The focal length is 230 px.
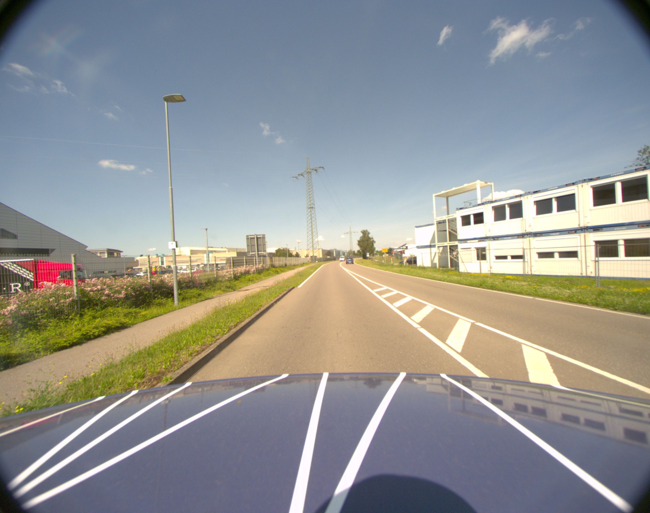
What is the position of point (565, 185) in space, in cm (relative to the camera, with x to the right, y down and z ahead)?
(1419, -433, 1352)

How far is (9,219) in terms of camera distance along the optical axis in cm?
4912

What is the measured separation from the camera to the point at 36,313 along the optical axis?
5.38 m

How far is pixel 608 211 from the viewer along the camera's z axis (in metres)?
12.1

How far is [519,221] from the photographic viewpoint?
1563cm

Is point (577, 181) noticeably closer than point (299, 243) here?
Yes

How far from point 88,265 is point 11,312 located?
6.02 feet

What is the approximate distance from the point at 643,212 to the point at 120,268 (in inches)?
895

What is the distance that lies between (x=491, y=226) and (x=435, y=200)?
360 inches

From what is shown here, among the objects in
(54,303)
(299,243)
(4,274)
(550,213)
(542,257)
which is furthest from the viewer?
(299,243)

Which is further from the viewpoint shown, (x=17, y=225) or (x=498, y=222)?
(x=17, y=225)

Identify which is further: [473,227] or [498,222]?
[473,227]

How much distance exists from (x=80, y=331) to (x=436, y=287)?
501 inches

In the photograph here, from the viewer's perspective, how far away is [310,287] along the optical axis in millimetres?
13191

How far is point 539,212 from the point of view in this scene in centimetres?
1548

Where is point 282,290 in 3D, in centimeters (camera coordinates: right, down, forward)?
(-206, 148, 1072)

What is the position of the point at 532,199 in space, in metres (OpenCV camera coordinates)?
(13.49, -3.89, 14.93)

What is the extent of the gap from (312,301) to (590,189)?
1665cm

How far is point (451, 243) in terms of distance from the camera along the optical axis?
24.0 meters

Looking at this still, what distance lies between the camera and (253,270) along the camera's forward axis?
20.6 meters

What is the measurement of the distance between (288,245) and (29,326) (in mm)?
46051

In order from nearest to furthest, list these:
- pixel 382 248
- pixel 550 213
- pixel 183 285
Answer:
pixel 183 285
pixel 550 213
pixel 382 248

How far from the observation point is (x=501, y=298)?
27.0ft
